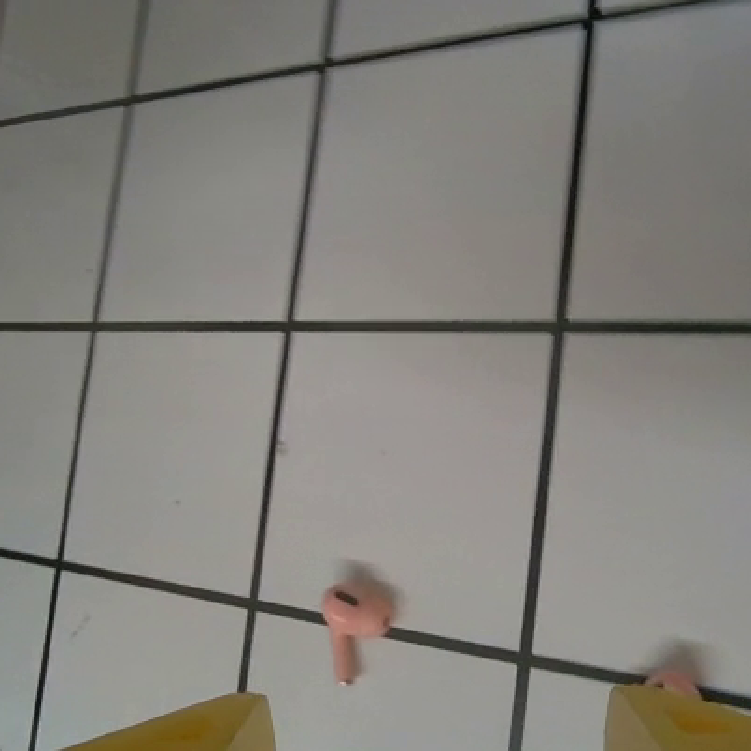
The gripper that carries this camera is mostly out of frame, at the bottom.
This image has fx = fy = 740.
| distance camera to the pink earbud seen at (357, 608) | 23 centimeters |
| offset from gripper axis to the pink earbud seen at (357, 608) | 2 centimeters to the left; 7 centimeters down |
